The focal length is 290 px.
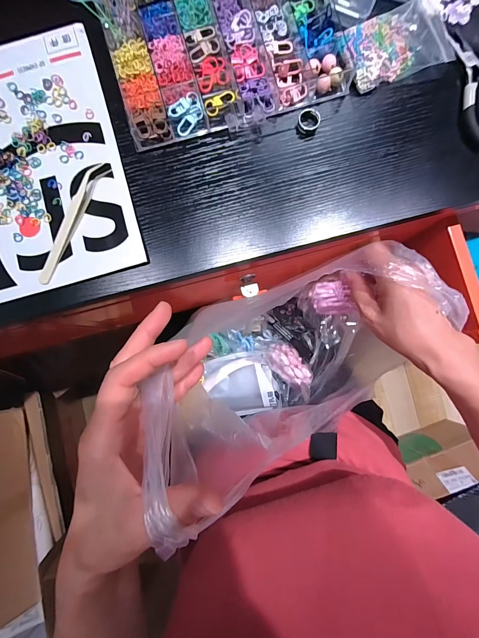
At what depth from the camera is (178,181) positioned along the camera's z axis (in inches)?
10.93

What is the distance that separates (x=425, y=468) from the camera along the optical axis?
789 mm

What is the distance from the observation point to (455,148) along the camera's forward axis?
0.283m

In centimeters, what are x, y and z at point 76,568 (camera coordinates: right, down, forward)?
(-10.4, 15.8, 18.6)

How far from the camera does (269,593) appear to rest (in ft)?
0.625

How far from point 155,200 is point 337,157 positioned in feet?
0.582

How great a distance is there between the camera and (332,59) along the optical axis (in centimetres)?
26.9

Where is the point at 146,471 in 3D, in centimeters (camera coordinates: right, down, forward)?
(-5.4, 8.9, 17.1)

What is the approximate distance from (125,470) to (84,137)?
29.1 cm

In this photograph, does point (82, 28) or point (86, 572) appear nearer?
point (86, 572)

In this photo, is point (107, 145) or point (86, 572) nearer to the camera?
point (86, 572)

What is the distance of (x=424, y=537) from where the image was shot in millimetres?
201

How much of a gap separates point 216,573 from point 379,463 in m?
0.257

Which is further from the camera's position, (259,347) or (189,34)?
(259,347)

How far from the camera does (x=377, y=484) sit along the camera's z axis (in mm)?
241

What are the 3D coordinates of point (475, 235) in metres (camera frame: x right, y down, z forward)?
(0.315, -0.111, 0.390)

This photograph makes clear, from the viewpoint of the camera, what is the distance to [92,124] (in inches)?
10.89

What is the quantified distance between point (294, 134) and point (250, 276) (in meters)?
0.146

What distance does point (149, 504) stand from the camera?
16.2 centimetres

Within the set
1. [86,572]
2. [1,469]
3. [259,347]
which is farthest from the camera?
[1,469]

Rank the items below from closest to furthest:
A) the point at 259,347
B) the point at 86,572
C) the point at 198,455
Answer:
the point at 86,572 < the point at 198,455 < the point at 259,347

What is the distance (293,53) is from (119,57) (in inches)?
6.52

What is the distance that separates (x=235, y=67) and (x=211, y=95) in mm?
34
